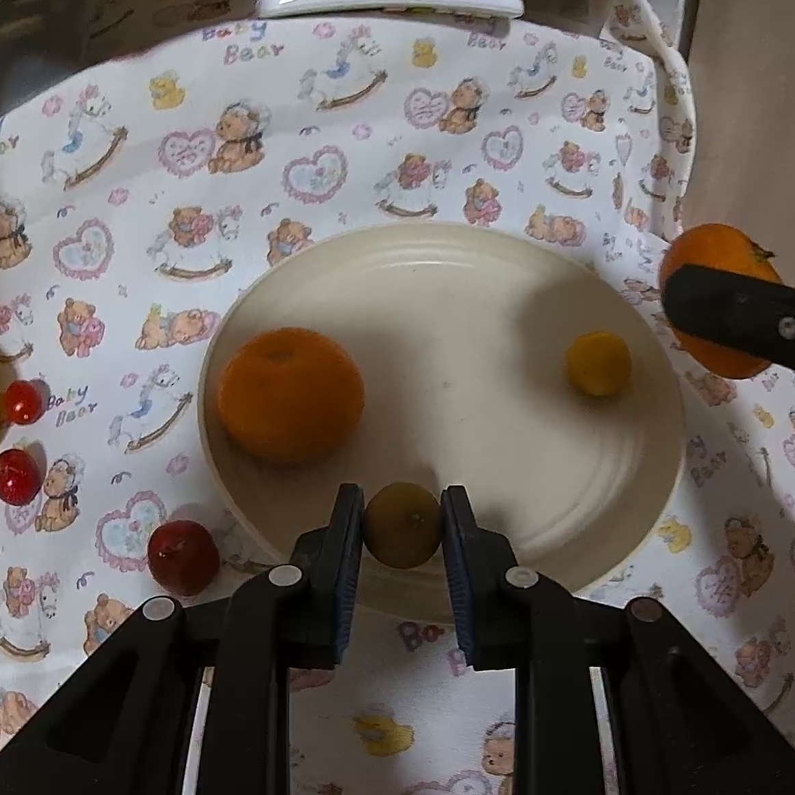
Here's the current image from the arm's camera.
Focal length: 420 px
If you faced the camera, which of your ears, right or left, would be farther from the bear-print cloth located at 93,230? Left
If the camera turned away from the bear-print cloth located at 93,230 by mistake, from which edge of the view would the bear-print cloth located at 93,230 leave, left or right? Left
